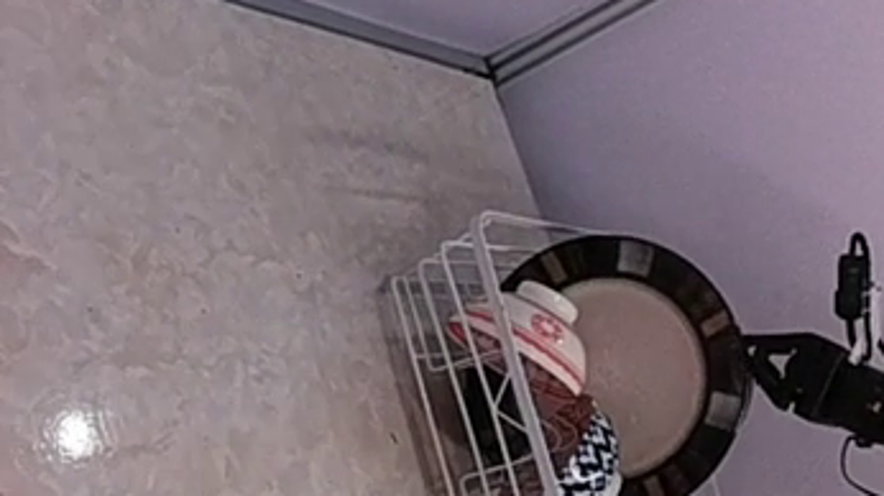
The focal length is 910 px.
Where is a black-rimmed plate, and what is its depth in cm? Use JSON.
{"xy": [660, 331], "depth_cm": 66.3}
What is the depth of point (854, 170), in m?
0.884
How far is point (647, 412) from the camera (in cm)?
65.3
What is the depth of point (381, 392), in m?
0.647
